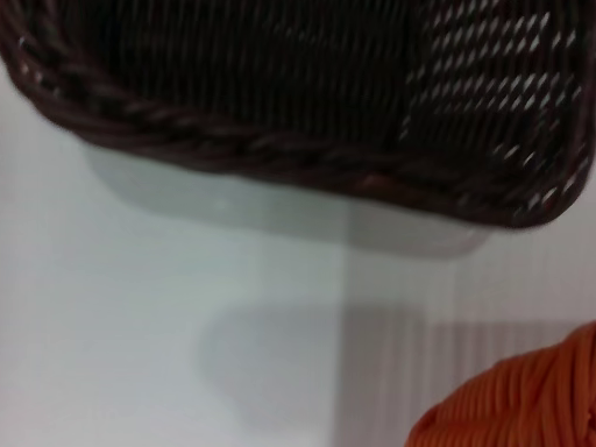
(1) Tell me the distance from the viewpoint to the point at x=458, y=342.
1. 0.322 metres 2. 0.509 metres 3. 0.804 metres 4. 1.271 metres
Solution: 1
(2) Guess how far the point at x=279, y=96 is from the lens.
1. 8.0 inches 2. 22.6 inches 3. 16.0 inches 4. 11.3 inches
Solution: 4
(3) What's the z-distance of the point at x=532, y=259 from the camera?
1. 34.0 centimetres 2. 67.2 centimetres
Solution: 1
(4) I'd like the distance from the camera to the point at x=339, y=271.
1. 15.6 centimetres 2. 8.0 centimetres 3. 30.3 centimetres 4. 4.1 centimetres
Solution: 3
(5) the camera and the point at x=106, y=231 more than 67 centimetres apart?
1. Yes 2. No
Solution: 2
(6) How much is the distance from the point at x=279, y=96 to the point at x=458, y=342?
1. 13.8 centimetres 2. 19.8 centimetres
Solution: 1
